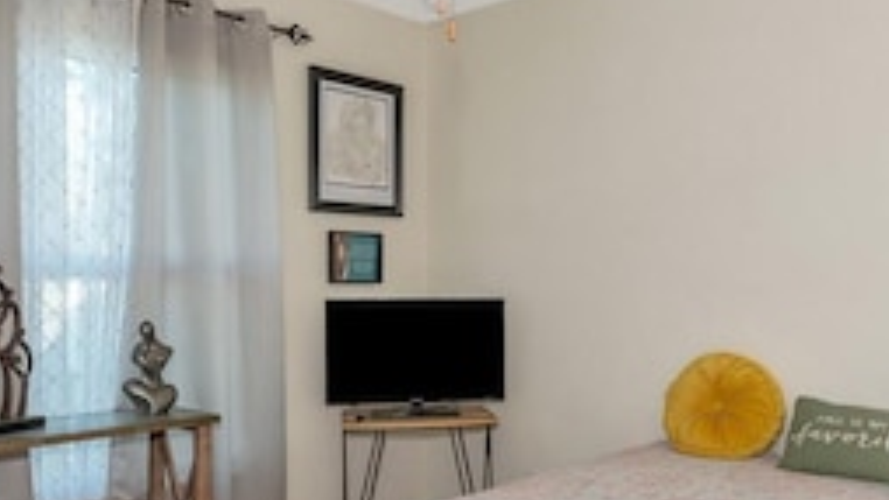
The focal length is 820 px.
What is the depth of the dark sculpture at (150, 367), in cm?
277.0
